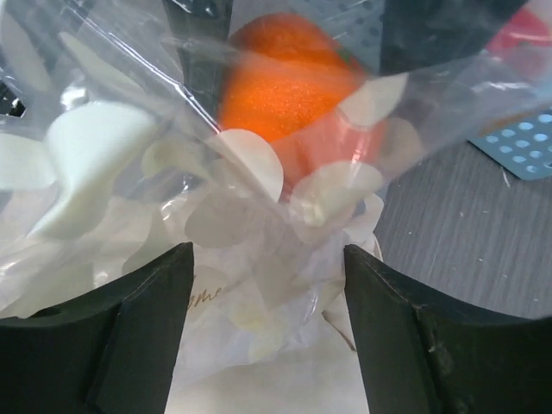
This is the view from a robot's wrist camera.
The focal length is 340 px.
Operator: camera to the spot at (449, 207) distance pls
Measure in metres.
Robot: 0.291
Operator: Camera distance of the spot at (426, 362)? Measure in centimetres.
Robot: 7.1
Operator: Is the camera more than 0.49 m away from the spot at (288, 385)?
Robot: Nope.
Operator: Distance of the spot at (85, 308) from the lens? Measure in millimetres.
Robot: 79
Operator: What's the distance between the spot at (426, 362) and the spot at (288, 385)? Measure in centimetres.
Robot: 15.9
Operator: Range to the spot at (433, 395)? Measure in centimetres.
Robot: 7.1
